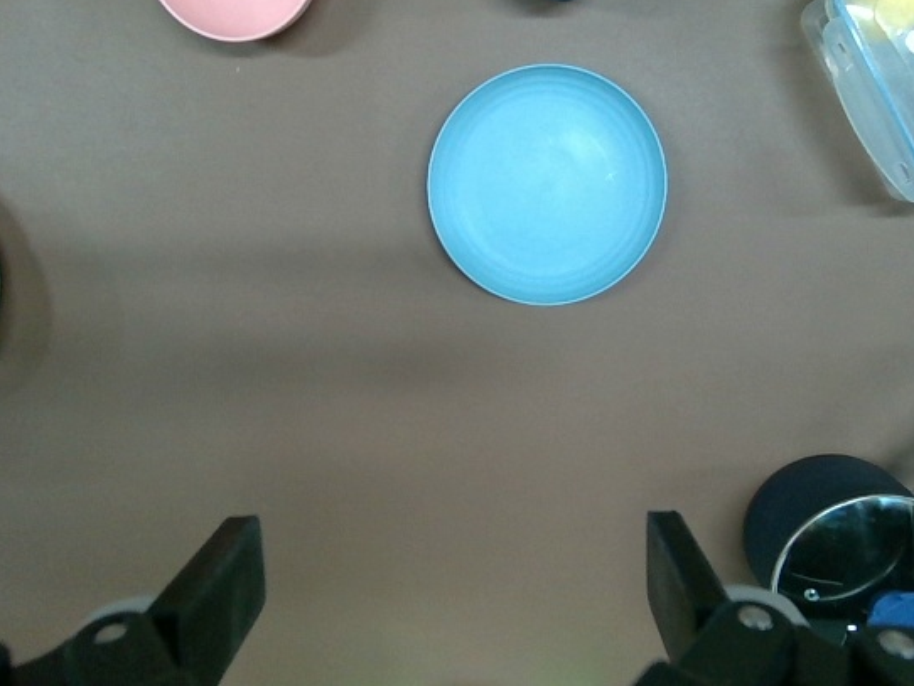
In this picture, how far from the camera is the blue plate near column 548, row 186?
around 558 mm

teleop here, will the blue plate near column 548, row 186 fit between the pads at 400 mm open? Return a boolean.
true

